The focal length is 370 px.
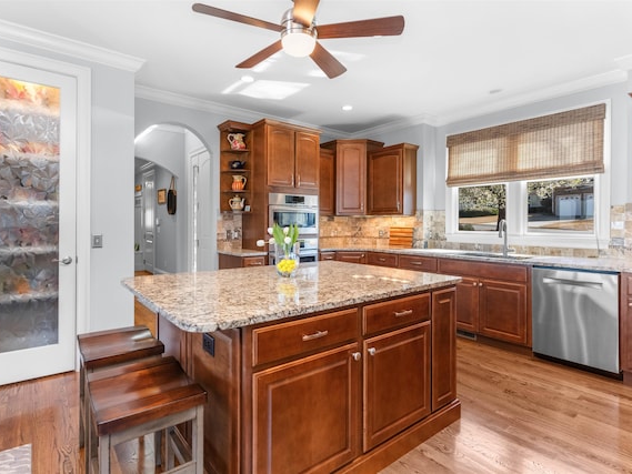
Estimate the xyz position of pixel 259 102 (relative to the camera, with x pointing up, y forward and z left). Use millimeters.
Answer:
(1668, 4528, 708)

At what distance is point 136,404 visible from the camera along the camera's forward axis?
1.26m

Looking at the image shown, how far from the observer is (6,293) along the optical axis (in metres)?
2.77

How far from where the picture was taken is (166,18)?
2.64 m

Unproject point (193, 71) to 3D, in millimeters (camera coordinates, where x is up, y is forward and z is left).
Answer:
(1638, 3586, 1213)

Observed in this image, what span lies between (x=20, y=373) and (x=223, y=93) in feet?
10.9

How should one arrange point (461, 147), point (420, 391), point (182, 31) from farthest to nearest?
1. point (461, 147)
2. point (182, 31)
3. point (420, 391)

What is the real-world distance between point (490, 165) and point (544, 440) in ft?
10.8

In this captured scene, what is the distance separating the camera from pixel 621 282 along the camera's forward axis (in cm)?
295

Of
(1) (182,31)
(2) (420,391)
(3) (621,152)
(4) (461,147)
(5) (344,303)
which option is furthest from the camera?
(4) (461,147)

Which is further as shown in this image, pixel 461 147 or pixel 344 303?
pixel 461 147

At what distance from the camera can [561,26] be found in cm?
283

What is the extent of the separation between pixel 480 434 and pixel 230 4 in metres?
3.20

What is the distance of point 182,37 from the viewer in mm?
2916

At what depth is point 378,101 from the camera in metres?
4.53

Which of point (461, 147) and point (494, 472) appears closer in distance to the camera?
point (494, 472)

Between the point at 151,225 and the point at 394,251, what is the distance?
636cm

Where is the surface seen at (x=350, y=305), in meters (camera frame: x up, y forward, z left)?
(-0.32, 1.73, -0.16)

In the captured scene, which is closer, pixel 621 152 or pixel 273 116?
pixel 621 152

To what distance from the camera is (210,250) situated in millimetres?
4866

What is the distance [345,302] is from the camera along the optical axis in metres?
1.63

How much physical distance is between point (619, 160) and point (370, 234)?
312 cm

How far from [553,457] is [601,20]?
9.75ft
